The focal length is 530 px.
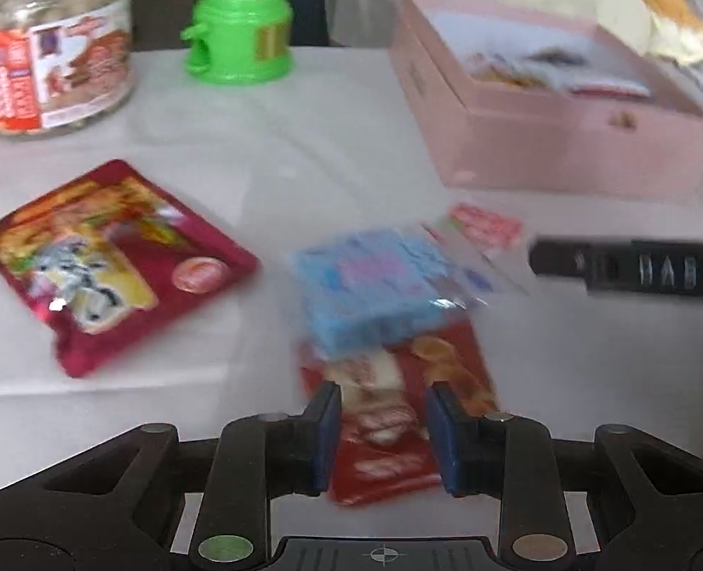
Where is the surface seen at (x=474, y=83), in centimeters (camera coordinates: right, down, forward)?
(6.4, -10.7, 26.3)

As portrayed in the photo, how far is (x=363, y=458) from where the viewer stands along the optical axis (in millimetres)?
171

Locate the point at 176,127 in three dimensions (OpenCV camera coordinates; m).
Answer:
(-0.113, -0.100, 0.320)

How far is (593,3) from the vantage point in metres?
0.72

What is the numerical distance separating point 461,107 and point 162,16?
213.1 centimetres

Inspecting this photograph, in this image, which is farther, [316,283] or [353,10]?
[353,10]

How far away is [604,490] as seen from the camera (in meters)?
0.08

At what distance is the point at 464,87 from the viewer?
0.893 feet

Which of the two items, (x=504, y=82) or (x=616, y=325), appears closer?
(x=616, y=325)

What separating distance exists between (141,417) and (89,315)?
4.6 centimetres

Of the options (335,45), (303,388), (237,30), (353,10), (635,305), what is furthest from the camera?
(335,45)

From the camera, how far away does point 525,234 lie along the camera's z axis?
28.1 cm

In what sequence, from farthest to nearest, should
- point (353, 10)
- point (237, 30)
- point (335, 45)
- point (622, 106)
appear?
point (335, 45) → point (353, 10) → point (237, 30) → point (622, 106)

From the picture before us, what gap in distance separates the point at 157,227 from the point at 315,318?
0.302 ft

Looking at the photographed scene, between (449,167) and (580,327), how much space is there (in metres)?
0.12

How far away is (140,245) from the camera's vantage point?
22.1 cm

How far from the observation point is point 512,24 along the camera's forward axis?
42.2cm

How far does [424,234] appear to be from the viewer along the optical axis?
234 millimetres

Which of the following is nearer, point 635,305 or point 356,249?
point 356,249

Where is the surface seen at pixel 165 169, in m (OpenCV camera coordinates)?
(-0.107, -0.065, 0.287)

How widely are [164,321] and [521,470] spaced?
0.16 metres

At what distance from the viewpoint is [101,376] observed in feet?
0.62
